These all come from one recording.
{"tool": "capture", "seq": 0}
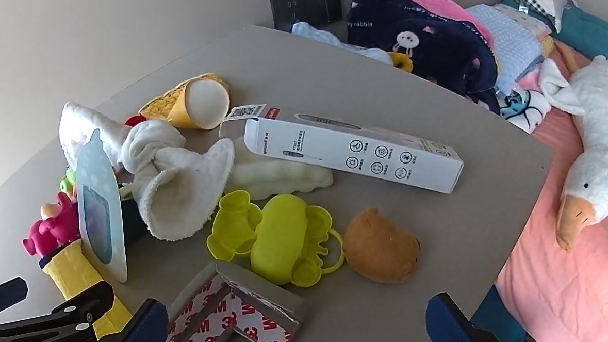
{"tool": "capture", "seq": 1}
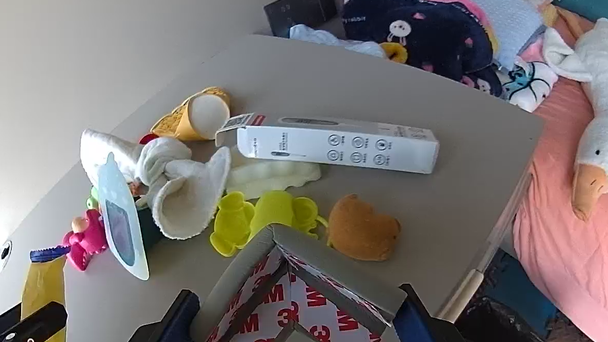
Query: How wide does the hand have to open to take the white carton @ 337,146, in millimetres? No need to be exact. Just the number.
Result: 33
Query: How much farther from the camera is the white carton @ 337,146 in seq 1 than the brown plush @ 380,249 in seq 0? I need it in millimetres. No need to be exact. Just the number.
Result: 53
